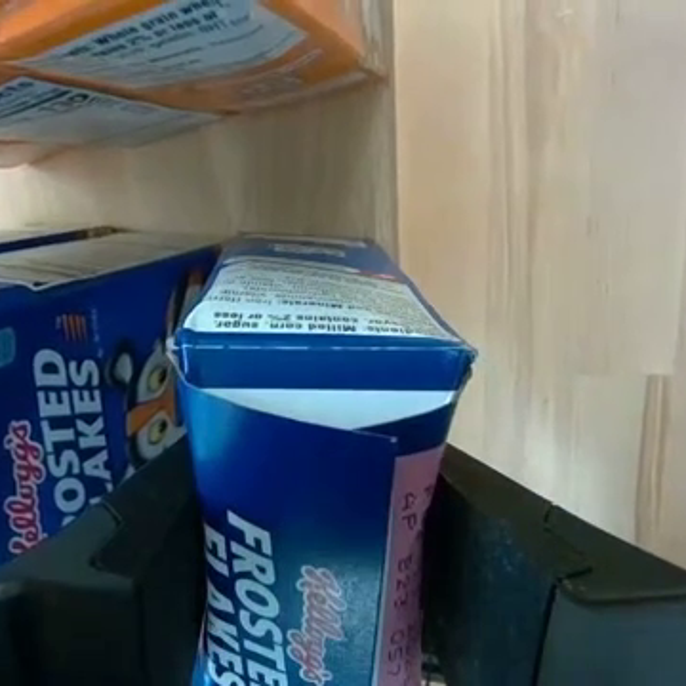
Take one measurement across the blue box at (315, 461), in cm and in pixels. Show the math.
Physical size: about 3.1 cm
Edge pixels: (195, 461), (439, 461)
Apparent size = 439 - 195 = 244 px
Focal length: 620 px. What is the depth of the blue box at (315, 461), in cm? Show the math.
Distance from the camera = focal length * physical size / apparent size = 620 * 3.1 / 244 = 7.9 cm
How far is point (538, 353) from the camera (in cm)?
32.1
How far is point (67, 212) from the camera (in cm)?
21.4
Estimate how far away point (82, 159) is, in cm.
20.7
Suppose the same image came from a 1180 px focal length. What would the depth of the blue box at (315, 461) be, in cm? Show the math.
Distance from the camera = focal length * physical size / apparent size = 1180 * 3.1 / 244 = 15.0 cm
